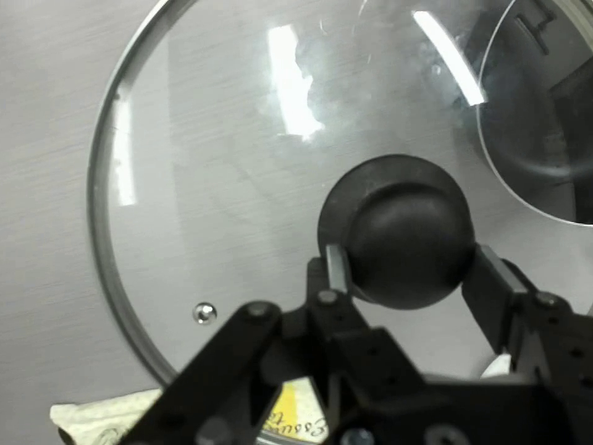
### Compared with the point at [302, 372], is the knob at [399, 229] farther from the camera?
Yes.

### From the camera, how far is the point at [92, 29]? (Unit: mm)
The depth is 489mm.

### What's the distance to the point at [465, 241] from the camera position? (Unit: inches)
About 6.2in from the camera.

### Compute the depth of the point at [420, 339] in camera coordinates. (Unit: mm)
The camera is 608mm from the point at [420, 339].

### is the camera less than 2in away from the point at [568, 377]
No.

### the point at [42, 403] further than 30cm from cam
Yes.

